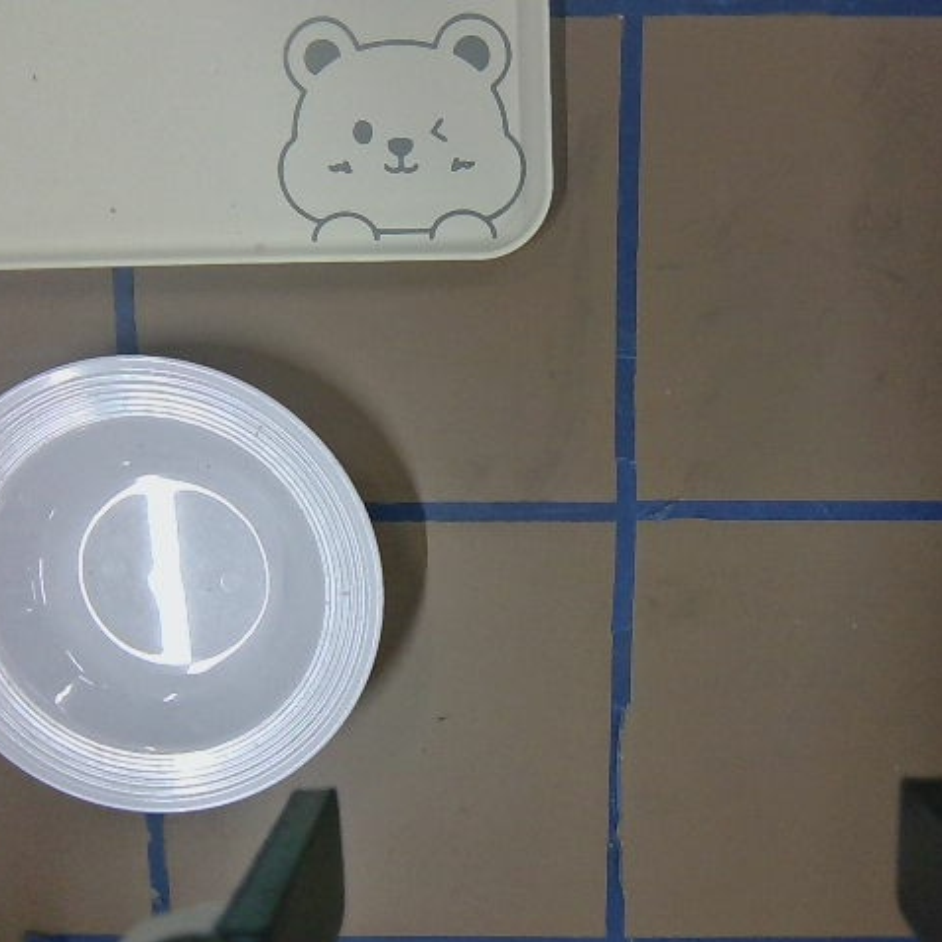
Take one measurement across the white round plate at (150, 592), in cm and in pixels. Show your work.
Physical size ≈ 22.5 cm
Edge pixels: (147, 357), (147, 810)
Size in the image = 810 - 357 = 453 px
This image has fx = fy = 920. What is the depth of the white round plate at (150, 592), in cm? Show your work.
Depth = focal length · physical size / size in the image = 920 · 22.5 / 453 = 45.7 cm
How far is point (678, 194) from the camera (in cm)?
43.6
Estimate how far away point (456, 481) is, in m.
0.458
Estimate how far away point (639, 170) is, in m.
0.434
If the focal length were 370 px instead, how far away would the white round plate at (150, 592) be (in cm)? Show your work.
Depth = focal length · physical size / size in the image = 370 · 22.5 / 453 = 18.4 cm
